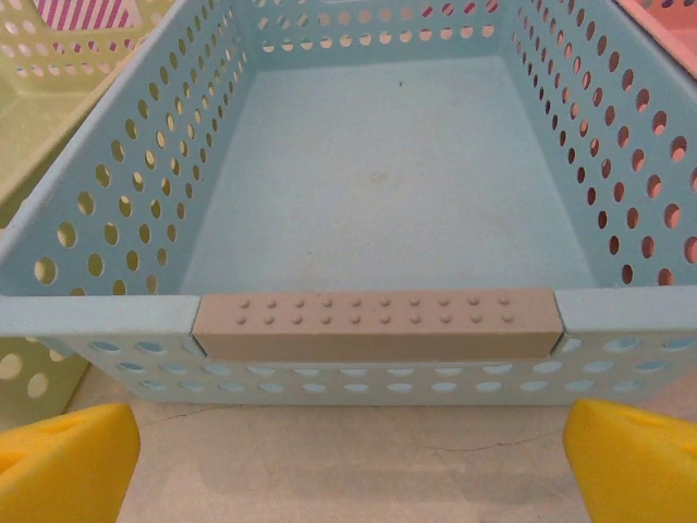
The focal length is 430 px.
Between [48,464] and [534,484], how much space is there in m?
0.140

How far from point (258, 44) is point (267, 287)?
21.1 cm

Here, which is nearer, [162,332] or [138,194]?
[162,332]

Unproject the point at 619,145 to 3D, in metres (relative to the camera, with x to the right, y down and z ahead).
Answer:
(0.111, -0.047, 0.170)

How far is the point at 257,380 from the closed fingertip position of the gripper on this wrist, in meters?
0.055

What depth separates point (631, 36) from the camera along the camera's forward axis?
163 mm

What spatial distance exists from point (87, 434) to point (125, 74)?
15.5 cm

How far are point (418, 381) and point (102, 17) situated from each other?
1.436 feet

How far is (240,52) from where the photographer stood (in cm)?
30.2

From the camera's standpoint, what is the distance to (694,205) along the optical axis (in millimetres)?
130

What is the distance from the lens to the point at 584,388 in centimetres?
13.6

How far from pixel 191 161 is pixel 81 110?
0.209 feet

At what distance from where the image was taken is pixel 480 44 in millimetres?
311

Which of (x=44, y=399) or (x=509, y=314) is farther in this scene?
(x=44, y=399)

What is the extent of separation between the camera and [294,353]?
100 millimetres

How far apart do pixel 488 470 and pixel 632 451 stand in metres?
0.083

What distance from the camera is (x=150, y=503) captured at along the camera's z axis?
0.150 metres

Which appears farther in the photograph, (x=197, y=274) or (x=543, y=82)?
(x=543, y=82)

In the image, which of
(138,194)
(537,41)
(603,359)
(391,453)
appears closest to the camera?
(603,359)

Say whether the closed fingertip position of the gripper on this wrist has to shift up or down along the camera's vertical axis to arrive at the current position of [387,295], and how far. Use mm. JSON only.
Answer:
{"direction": "up", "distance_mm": 28}

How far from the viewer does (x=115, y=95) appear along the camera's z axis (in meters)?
0.167

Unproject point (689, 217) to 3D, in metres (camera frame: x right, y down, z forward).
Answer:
(0.108, -0.014, 0.132)

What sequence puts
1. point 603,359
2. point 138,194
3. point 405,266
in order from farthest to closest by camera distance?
1. point 405,266
2. point 138,194
3. point 603,359

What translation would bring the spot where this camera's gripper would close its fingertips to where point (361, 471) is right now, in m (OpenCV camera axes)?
(0.005, 0.038, 0.057)

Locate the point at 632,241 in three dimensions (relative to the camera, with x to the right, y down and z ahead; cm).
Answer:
(10.9, -0.8, 16.1)

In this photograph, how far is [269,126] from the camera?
0.942 ft

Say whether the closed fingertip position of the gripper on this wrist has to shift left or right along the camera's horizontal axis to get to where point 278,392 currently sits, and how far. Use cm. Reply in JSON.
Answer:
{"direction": "left", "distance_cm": 2.4}
